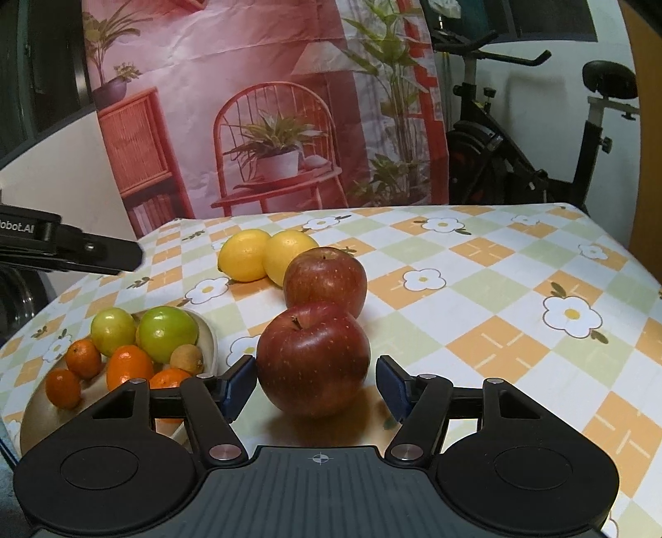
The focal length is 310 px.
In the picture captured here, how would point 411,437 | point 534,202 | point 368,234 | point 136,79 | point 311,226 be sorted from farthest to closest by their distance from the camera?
point 534,202 → point 136,79 → point 311,226 → point 368,234 → point 411,437

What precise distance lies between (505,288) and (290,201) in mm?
894

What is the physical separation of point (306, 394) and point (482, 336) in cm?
13.9

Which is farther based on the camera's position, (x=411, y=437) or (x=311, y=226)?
(x=311, y=226)

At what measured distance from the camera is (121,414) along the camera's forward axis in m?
0.07

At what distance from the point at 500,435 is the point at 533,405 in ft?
0.07

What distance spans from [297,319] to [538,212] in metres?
0.43

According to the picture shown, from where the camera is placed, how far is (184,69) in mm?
705

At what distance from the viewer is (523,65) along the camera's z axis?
0.85 m

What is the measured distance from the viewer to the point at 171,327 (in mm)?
215

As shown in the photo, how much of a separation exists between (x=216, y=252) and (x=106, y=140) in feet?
2.29

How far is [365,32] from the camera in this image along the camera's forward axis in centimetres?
82.2

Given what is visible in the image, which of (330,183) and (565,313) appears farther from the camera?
(330,183)

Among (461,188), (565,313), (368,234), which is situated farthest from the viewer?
(461,188)

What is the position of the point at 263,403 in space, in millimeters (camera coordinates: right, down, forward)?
(-34, 73, 187)

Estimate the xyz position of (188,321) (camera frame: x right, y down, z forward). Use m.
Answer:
(-0.101, 0.025, 0.228)

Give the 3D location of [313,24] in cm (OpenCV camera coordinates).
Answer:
(-1.0, -89.9, 75.9)

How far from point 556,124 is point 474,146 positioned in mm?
415

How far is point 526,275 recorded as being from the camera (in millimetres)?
243

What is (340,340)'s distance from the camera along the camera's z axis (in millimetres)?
135

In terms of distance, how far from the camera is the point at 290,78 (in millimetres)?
837

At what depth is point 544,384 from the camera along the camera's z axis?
0.14m

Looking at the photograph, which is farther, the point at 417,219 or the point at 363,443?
the point at 417,219
